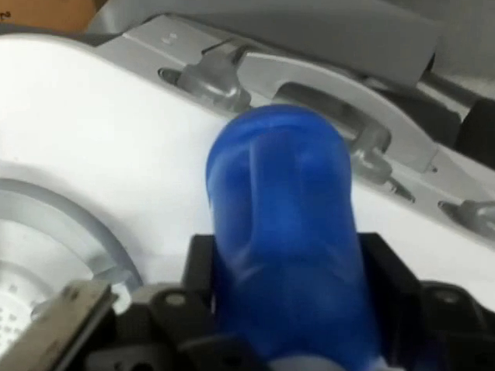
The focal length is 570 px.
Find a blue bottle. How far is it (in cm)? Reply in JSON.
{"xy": [294, 306], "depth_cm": 12.6}
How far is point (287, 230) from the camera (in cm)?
14.2
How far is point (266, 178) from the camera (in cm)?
15.6
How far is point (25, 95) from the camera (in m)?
0.22
